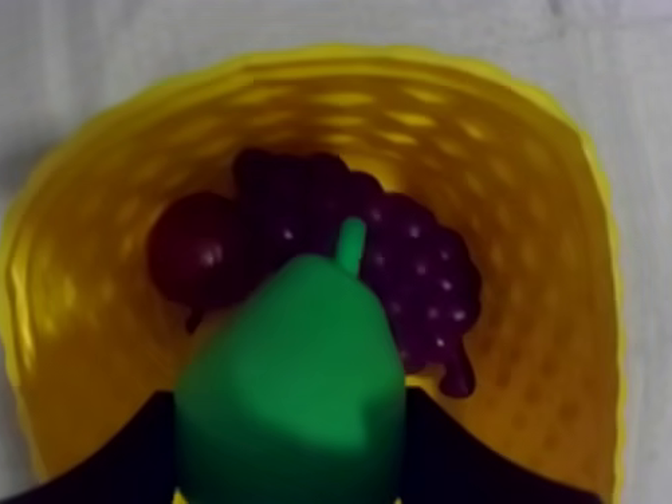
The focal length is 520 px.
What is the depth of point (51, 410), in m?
0.16
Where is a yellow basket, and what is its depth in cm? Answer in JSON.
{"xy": [27, 268], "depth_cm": 15.9}
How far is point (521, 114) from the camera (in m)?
0.14
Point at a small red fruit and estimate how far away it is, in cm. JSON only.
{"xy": [191, 247], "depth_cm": 21.2}
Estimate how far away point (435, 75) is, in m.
0.14
